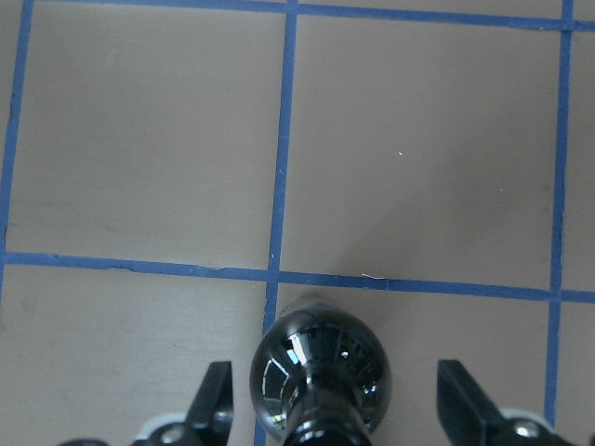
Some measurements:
Question: Which is the far one, the surface at column 525, row 71 or the surface at column 318, row 423?
Answer: surface at column 525, row 71

Question: Kindly provide the distance between the surface at column 214, row 303 and the surface at column 318, row 423. I need it in cm.
Answer: 23.6

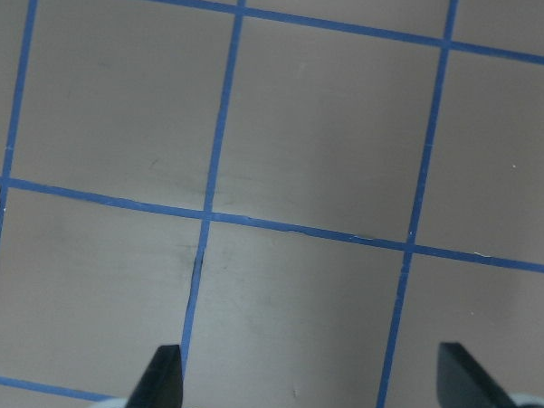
Question: Kindly provide the distance between the surface at column 347, row 178 and the surface at column 433, row 14. I need it in cm.
Answer: 21.3

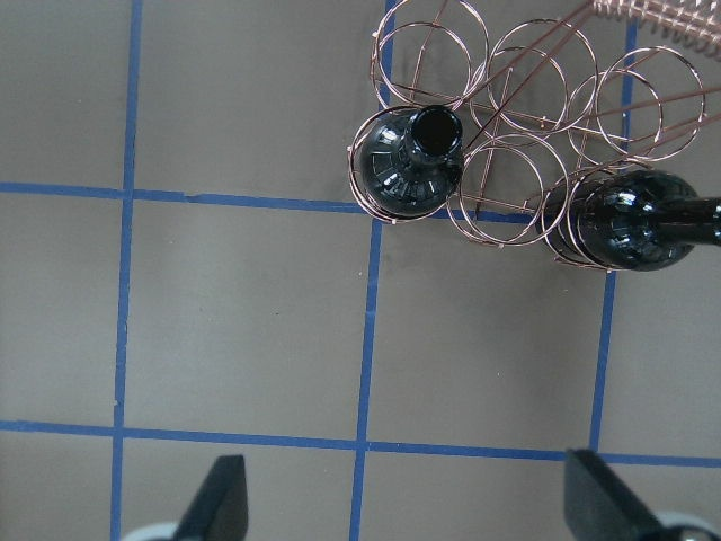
Question: Kindly provide the distance between the surface at column 154, row 409 and the surface at column 112, row 118. I need it in cm.
Answer: 29.0

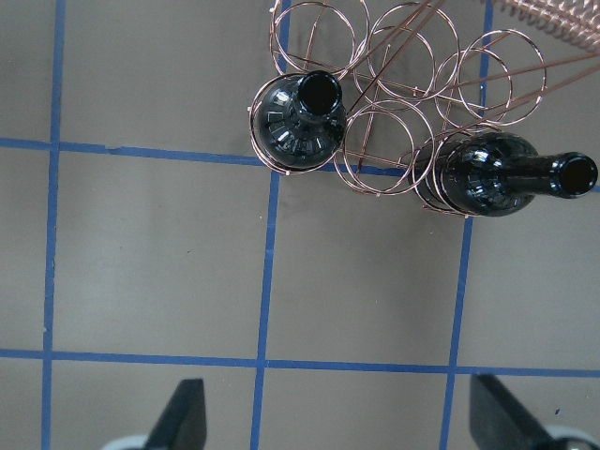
Question: Kindly provide the distance between the surface at column 328, row 118 and the surface at column 151, row 130. I need it in cm.
Answer: 29.7

